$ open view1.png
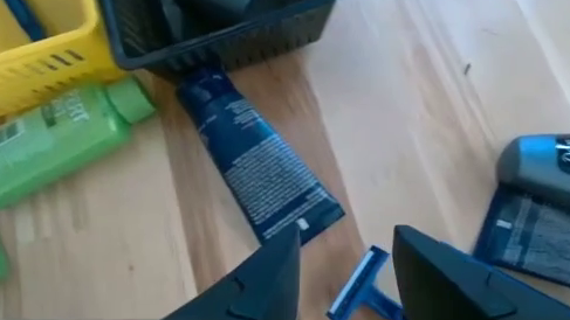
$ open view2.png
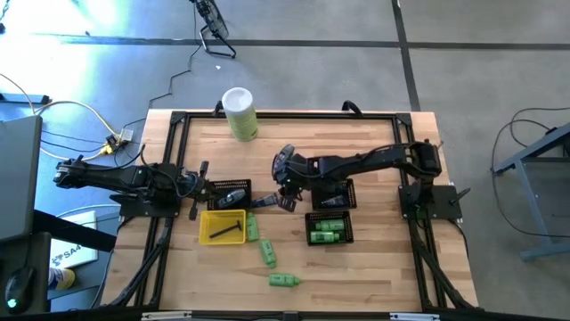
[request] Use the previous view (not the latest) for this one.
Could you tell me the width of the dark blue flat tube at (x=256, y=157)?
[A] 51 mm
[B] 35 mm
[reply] [B]
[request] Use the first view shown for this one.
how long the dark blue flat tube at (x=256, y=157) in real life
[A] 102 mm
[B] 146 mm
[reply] [A]
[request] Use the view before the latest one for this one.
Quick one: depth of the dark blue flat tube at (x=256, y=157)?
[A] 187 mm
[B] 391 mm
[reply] [A]
